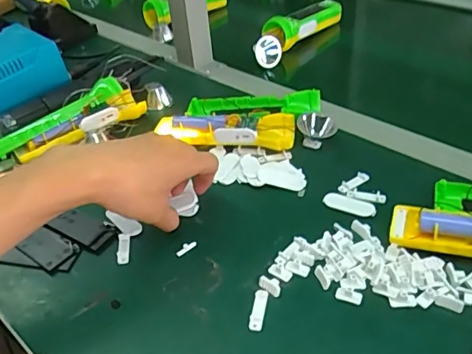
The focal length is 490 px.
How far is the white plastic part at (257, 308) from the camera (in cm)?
38.5
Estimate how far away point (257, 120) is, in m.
0.558
